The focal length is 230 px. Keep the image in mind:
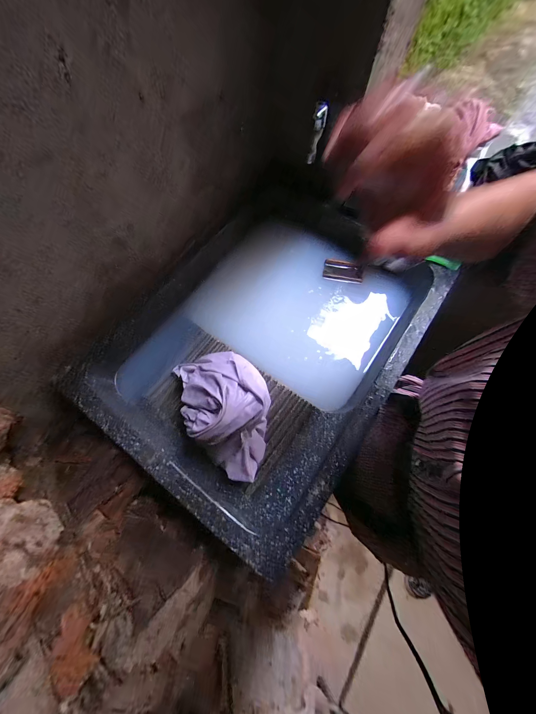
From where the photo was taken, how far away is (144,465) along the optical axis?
1.414ft

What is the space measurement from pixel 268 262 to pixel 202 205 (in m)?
0.225

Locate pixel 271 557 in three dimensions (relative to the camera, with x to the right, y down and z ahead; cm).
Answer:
(0.6, 34.0, 38.5)

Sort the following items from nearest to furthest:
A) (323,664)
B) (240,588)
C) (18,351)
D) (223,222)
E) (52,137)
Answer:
1. (52,137)
2. (18,351)
3. (223,222)
4. (240,588)
5. (323,664)

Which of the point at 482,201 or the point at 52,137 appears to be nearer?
the point at 482,201

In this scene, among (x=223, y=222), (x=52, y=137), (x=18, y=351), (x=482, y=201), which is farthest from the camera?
(x=223, y=222)

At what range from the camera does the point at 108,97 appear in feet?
1.011

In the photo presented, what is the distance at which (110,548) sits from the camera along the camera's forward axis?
40.5 cm

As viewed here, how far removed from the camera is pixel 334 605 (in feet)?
3.301

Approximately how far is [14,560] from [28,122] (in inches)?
18.86

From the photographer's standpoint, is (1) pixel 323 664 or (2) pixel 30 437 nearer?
(2) pixel 30 437

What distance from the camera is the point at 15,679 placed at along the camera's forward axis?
0.790ft

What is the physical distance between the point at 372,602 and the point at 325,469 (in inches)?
48.36

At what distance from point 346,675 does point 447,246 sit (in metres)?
1.521

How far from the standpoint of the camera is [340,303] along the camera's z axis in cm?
71.5

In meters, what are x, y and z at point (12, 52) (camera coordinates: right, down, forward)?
(-0.261, -0.310, 0.232)

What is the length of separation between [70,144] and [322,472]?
630 mm

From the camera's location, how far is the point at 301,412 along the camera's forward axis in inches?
19.20

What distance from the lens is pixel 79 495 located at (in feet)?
1.316

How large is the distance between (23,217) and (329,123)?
0.546 metres

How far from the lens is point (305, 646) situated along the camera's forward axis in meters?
0.853

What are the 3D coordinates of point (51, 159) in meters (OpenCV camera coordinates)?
(-0.279, -0.254, 0.293)

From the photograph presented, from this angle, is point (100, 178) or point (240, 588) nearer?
point (100, 178)
